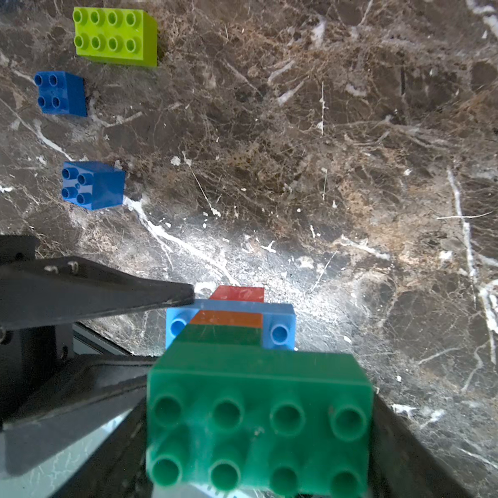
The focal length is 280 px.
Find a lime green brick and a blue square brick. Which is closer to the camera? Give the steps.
Lime green brick: at (115, 33), depth ≈ 22.1 cm
Blue square brick: at (62, 96), depth ≈ 24.6 cm
Compare the depths: 22.1 < 24.6
Answer: lime green brick
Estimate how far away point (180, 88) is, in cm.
23.8
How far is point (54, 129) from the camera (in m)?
0.280
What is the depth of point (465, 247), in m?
0.215
